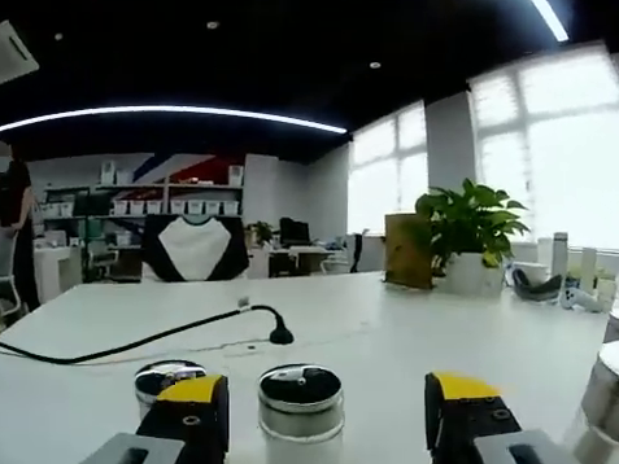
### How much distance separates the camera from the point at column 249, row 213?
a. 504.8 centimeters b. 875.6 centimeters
a. 504.8 centimeters

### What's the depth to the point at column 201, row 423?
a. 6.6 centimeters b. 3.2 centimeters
a. 6.6 centimeters

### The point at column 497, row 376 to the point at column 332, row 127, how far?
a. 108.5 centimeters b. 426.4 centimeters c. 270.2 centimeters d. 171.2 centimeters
b. 426.4 centimeters

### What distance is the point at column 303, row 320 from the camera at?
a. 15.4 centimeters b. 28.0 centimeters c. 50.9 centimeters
c. 50.9 centimeters

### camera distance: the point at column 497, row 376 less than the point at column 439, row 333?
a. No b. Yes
b. Yes

